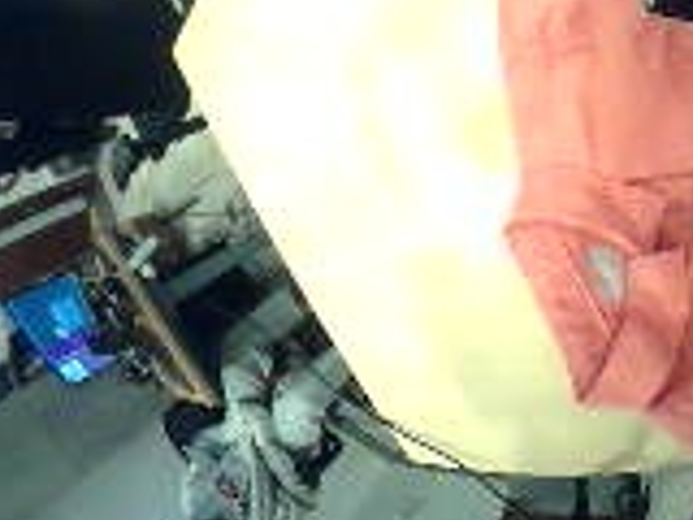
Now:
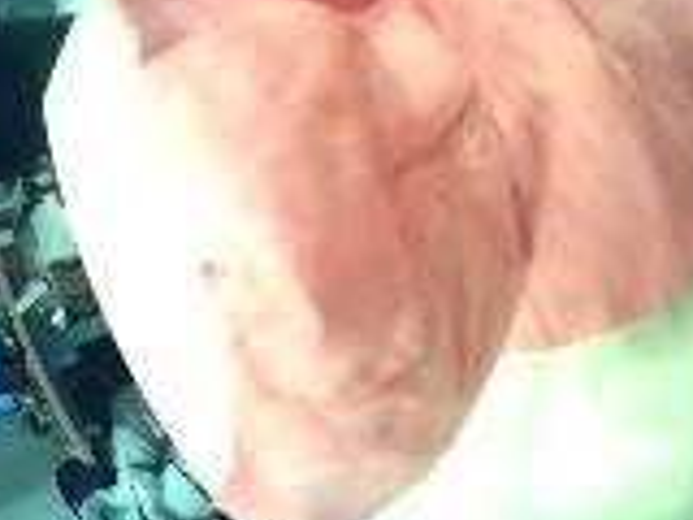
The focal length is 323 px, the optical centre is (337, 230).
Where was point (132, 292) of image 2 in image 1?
[339, 222]
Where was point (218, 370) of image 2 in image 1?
[453, 282]
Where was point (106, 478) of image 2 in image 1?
[215, 416]
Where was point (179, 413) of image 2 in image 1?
[377, 333]
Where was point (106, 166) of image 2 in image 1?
[310, 101]
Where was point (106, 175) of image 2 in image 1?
[309, 110]
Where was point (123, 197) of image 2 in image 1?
[341, 129]
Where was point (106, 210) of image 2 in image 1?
[307, 145]
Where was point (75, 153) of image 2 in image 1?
[249, 93]
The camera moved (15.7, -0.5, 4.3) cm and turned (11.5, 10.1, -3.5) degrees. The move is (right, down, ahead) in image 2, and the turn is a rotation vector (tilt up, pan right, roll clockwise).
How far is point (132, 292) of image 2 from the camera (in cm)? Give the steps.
Same point in image 1: (339, 222)
Lens distortion: too large to triangulate
Estimated depth: about 30.6 cm
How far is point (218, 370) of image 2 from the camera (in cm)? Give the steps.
Same point in image 1: (453, 282)
Lens distortion: too large to triangulate
Estimated depth: about 25.7 cm
